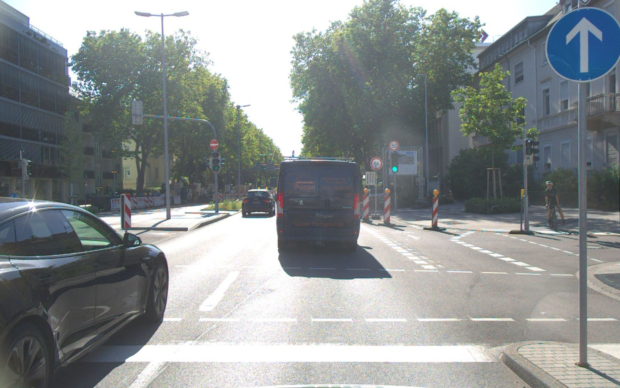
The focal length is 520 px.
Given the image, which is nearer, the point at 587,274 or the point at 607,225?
the point at 587,274

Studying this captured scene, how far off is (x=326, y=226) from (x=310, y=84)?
127 ft

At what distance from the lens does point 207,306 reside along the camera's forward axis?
22.9 feet

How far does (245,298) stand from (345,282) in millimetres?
2016

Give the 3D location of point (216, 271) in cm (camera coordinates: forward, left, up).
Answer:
(985, 186, -144)

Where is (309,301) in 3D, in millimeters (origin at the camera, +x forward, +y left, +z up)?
(7399, 83, -1498)

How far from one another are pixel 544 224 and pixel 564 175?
13119 millimetres

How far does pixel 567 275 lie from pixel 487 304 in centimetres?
364

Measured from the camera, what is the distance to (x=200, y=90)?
61542mm

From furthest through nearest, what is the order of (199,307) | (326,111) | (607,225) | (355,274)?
(326,111) → (607,225) → (355,274) → (199,307)

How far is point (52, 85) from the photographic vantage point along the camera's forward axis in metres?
55.8

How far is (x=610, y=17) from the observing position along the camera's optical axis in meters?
4.26

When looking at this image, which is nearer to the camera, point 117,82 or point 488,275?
point 488,275

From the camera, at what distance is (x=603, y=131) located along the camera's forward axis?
98.8 feet

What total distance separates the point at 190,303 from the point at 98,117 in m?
55.5

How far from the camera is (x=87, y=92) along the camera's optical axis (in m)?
54.3

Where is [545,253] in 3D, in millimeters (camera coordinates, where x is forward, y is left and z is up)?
(12963, -5734, -1481)

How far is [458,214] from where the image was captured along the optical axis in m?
26.7

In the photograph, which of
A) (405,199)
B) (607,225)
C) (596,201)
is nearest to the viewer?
(607,225)

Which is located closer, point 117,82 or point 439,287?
point 439,287

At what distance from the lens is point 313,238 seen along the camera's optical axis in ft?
39.6

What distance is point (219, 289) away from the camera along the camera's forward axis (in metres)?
8.21

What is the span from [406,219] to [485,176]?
15263 millimetres
